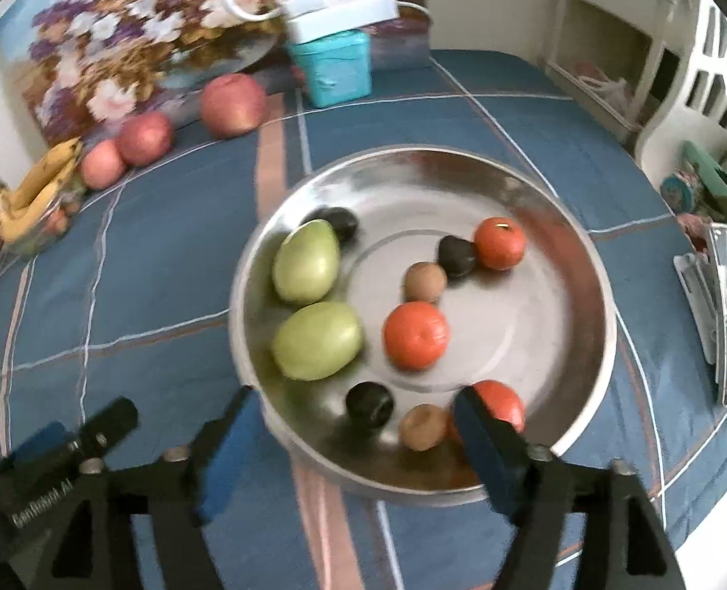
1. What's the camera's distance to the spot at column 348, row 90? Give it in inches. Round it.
It's roughly 12 inches from the lens.
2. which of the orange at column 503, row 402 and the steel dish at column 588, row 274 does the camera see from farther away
That's the steel dish.
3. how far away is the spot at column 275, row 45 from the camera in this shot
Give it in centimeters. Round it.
That's 29 centimeters.
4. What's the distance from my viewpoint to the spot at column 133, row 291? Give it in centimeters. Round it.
About 22 centimeters from the camera.
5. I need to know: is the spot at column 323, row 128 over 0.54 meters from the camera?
nope
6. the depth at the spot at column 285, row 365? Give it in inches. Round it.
It's about 6 inches away.
